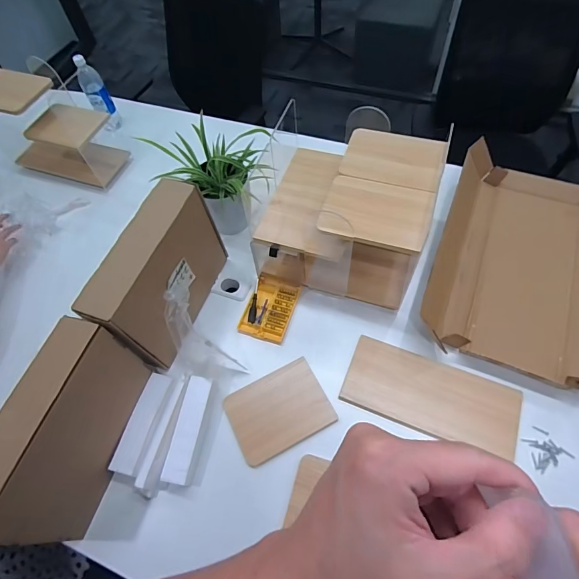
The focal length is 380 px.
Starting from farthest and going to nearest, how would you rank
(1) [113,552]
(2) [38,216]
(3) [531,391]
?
1. (2) [38,216]
2. (3) [531,391]
3. (1) [113,552]

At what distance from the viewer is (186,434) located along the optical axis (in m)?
0.733

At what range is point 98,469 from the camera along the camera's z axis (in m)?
0.705

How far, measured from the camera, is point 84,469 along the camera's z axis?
2.186 ft

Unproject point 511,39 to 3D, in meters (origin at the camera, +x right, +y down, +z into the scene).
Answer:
(1.179, -1.328, 1.998)

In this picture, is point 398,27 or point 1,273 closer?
point 1,273

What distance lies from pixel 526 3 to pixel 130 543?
8.804 feet

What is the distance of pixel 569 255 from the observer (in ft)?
3.052

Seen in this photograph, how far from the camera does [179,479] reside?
2.305 feet

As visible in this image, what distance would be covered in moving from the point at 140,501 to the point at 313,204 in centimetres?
69.9

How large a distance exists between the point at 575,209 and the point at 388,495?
109.4 centimetres

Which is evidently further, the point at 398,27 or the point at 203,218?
the point at 398,27

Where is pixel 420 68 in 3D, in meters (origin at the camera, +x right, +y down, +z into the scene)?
(0.813, -1.367, 2.329)

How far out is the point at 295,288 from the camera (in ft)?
2.998

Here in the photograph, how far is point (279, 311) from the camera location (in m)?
0.887

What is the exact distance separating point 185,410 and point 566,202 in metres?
1.062

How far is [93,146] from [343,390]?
0.960 meters

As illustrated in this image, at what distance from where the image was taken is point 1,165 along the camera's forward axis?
1132 mm

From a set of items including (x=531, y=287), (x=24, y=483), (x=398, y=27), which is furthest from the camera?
(x=398, y=27)

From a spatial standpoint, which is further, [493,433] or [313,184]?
[313,184]

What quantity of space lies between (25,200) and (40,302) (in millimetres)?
285

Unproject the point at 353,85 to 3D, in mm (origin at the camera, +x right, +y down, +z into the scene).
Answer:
(421, -1344, 2485)

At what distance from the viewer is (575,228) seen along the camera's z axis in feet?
3.129
